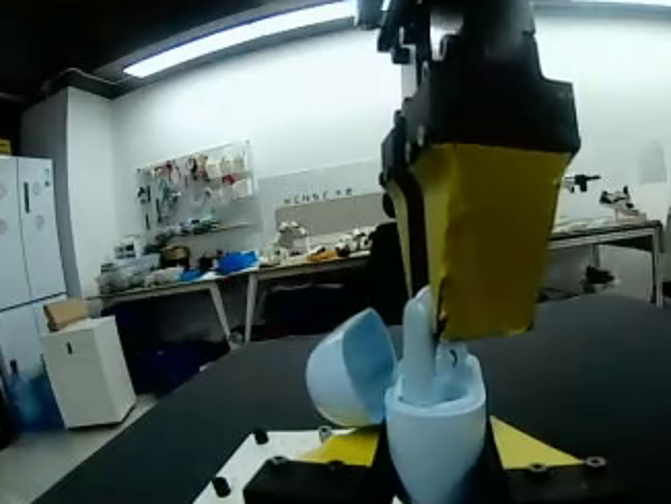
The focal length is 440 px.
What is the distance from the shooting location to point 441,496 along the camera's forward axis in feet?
0.281

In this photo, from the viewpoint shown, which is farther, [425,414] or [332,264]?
[332,264]

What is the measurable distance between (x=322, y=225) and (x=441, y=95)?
310.1 cm

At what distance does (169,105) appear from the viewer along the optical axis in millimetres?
3520

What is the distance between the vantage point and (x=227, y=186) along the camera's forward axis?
10.954ft

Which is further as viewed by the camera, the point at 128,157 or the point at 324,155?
the point at 128,157

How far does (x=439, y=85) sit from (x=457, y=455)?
2.95 inches

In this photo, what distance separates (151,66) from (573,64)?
10.830ft

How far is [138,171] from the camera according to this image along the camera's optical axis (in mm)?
3592

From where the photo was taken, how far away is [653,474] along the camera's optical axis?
19.0 cm

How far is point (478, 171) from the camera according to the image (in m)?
0.065

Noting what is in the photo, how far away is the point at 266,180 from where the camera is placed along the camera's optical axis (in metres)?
3.282

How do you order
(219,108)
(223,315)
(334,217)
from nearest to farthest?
(223,315), (334,217), (219,108)

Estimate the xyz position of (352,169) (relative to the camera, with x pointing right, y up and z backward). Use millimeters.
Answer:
(116, 594, -3119)

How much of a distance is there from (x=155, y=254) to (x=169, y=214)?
1.126ft

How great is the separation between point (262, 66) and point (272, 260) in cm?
157.7

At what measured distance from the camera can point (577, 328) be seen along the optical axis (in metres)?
0.504

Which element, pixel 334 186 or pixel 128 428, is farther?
pixel 334 186

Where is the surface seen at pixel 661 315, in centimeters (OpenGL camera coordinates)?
(43.6, -8.9, -46.3)

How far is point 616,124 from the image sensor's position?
262.2cm

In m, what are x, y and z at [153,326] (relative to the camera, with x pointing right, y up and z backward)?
(-1.548, -0.590, -3.375)

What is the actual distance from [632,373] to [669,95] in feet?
11.170

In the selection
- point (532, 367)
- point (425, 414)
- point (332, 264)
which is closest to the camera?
point (425, 414)
